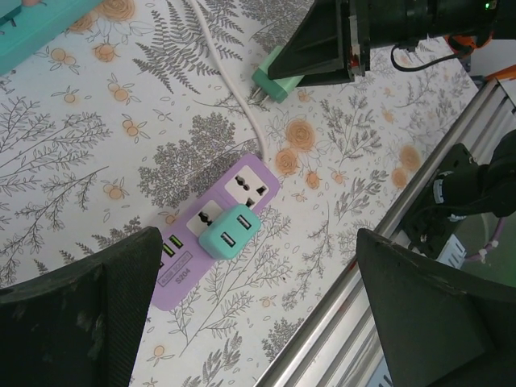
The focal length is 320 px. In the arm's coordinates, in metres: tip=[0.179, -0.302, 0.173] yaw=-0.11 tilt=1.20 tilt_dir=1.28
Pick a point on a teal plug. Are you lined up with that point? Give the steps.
Teal plug: pixel (228, 231)
Spot straight below the gripper: (194, 256)
Offset right in the image ≈ 0.013 m
Offset up in the image ≈ 0.015 m
Image right, in the arm's axes = (cos(yaw), sin(yaw)) = (cos(-0.11), sin(-0.11)) = (0.994, -0.110)
Image up, in the arm's axes = (-sin(yaw), cos(yaw)) = (0.110, 0.994)
Move = offset right * image right + offset up * image up = 0.013 * (0.994, -0.110) + 0.015 * (0.110, 0.994) = (0.015, 0.013) m
Goal = tip + move = (0.179, -0.302) + (0.015, 0.013) = (0.194, -0.289) m
Length of the move = sqrt(0.015^2 + 0.013^2) = 0.01985 m
Lined up (within 0.02 m)? 0.01985 < 0.02, so yes
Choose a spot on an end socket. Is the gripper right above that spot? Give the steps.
End socket: pixel (252, 188)
Spot straight below the gripper: (194, 256)
Offset right in the image ≈ 0.052 m
Offset up in the image ≈ 0.066 m
Image right, in the arm's axes = (cos(yaw), sin(yaw)) = (cos(-0.11), sin(-0.11)) = (0.994, -0.110)
Image up, in the arm's axes = (-sin(yaw), cos(yaw)) = (0.110, 0.994)
Move = offset right * image right + offset up * image up = 0.052 * (0.994, -0.110) + 0.066 * (0.110, 0.994) = (0.059, 0.060) m
Goal = tip + move = (0.179, -0.302) + (0.059, 0.060) = (0.238, -0.242) m
Length of the move = sqrt(0.059^2 + 0.060^2) = 0.084 m
Lined up (within 0.02 m)? 0.084 >= 0.02, so no
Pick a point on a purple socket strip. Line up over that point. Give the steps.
Purple socket strip: pixel (180, 271)
Spot straight below the gripper: (194, 256)
Offset right in the image ≈ -0.011 m
Offset up in the image ≈ -0.012 m
Image right, in the arm's axes = (cos(yaw), sin(yaw)) = (cos(-0.11), sin(-0.11)) = (0.994, -0.110)
Image up, in the arm's axes = (-sin(yaw), cos(yaw)) = (0.110, 0.994)
Move = offset right * image right + offset up * image up = -0.011 * (0.994, -0.110) + (-0.012) * (0.110, 0.994) = (-0.012, -0.011) m
Goal = tip + move = (0.179, -0.302) + (-0.012, -0.011) = (0.167, -0.313) m
Length of the move = sqrt((-0.012)^2 + (-0.011)^2) = 0.016 m
Lined up already (within 0.02 m)? 0.016 < 0.02, so yes
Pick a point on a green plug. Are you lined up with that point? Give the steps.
Green plug: pixel (277, 79)
Spot straight below the gripper: (194, 256)
Offset right in the image ≈ 0.072 m
Offset up in the image ≈ 0.184 m
Image right, in the arm's axes = (cos(yaw), sin(yaw)) = (cos(-0.11), sin(-0.11)) = (0.994, -0.110)
Image up, in the arm's axes = (-sin(yaw), cos(yaw)) = (0.110, 0.994)
Move = offset right * image right + offset up * image up = 0.072 * (0.994, -0.110) + 0.184 * (0.110, 0.994) = (0.092, 0.175) m
Goal = tip + move = (0.179, -0.302) + (0.092, 0.175) = (0.271, -0.127) m
Length of the move = sqrt(0.092^2 + 0.175^2) = 0.198 m
Lined up (within 0.02 m)? 0.198 >= 0.02, so no
